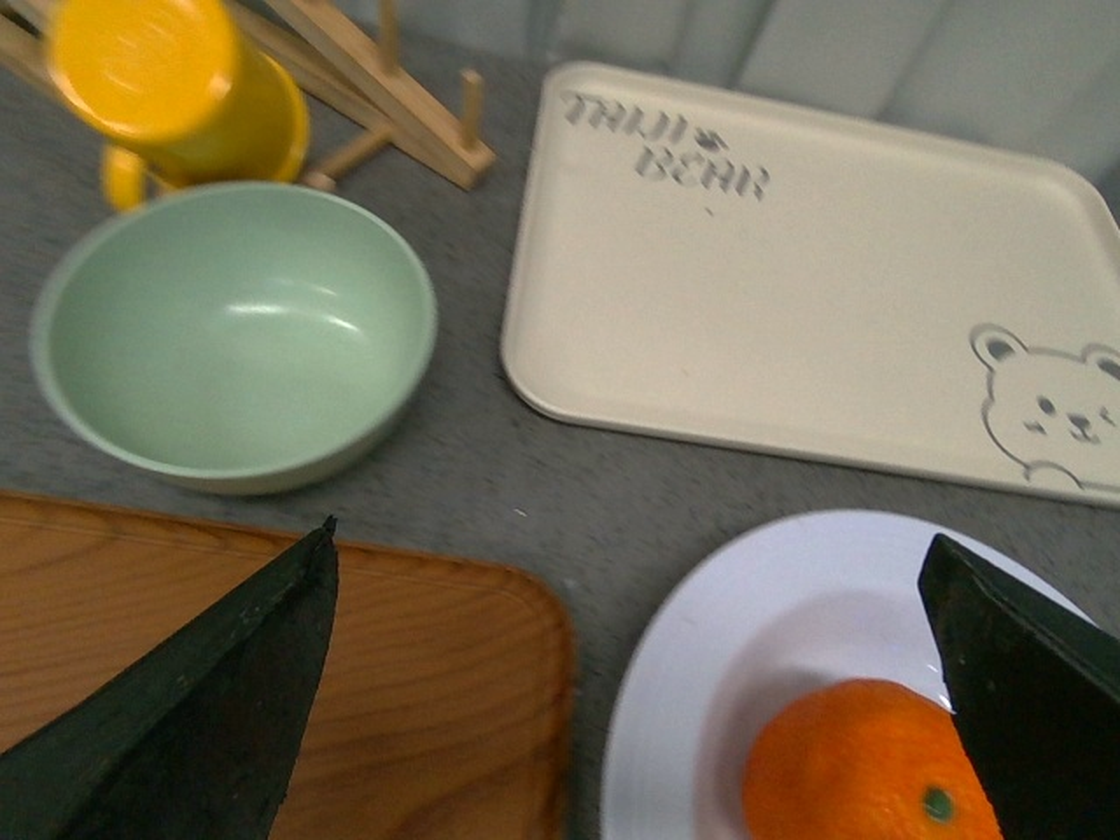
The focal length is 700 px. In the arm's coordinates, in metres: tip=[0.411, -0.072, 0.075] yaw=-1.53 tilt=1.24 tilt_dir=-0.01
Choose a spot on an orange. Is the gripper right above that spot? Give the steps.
Orange: pixel (861, 760)
Where the gripper would land: (506, 816)
Gap right in the image ≈ 0.094 m
Gap up in the image ≈ 0.006 m
Image right, in the arm's axes = (cos(yaw), sin(yaw)) = (cos(-1.53), sin(-1.53)) = (0.041, -0.999)
Image up, in the arm's axes = (-sin(yaw), cos(yaw)) = (0.999, 0.041)
Move = gap right × image right + gap up × image up = 0.094 × (0.041, -0.999) + 0.006 × (0.999, 0.041) = (0.010, -0.094) m
Goal = tip + move = (0.411, -0.072) + (0.010, -0.094) = (0.421, -0.166) m
Length of the move = √(0.010² + (-0.094)²) = 0.095 m
Lined up (within 0.02 m)? 0.095 ≥ 0.02, so no
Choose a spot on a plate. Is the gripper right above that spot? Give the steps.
Plate: pixel (802, 604)
Where the gripper would land: (506, 816)
Gap right in the image ≈ 0.108 m
Gap up in the image ≈ 0.074 m
Image right, in the arm's axes = (cos(yaw), sin(yaw)) = (cos(-1.53), sin(-1.53)) = (0.041, -0.999)
Image up, in the arm's axes = (-sin(yaw), cos(yaw)) = (0.999, 0.041)
Move = gap right × image right + gap up × image up = 0.108 × (0.041, -0.999) + 0.074 × (0.999, 0.041) = (0.078, -0.105) m
Goal = tip + move = (0.411, -0.072) + (0.078, -0.105) = (0.489, -0.177) m
Length of the move = √(0.078² + (-0.105)²) = 0.131 m
Lined up (within 0.02 m)? 0.131 ≥ 0.02, so no
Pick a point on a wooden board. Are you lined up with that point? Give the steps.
Wooden board: pixel (438, 730)
Where the gripper would land: (506, 816)
Gap right in the image ≈ -0.025 m
Gap up in the image ≈ 0.025 m
Image right, in the arm's axes = (cos(yaw), sin(yaw)) = (cos(-1.53), sin(-1.53)) = (0.041, -0.999)
Image up, in the arm's axes = (-sin(yaw), cos(yaw)) = (0.999, 0.041)
Move = gap right × image right + gap up × image up = -0.025 × (0.041, -0.999) + 0.025 × (0.999, 0.041) = (0.024, 0.026) m
Goal = tip + move = (0.411, -0.072) + (0.024, 0.026) = (0.435, -0.046) m
Length of the move = √(0.024² + 0.026²) = 0.035 m
Lined up (within 0.02 m)? 0.035 ≥ 0.02, so no
